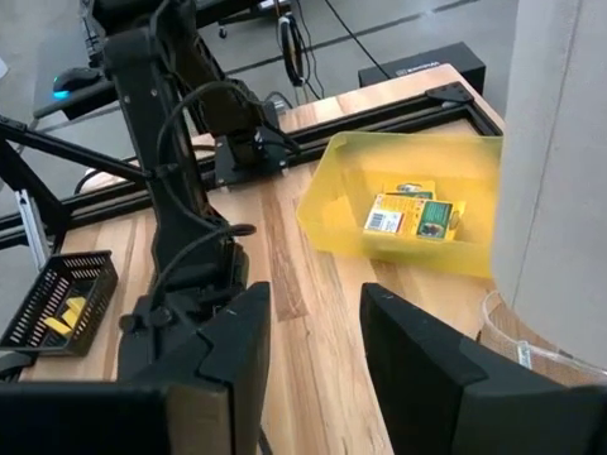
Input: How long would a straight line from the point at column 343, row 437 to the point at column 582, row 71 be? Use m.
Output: 0.371
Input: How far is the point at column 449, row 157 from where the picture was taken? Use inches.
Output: 23.2
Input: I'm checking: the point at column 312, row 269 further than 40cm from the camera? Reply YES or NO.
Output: YES
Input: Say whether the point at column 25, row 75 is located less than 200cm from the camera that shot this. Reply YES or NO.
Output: NO
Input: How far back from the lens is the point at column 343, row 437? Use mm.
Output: 406
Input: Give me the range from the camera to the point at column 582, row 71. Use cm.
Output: 15.5
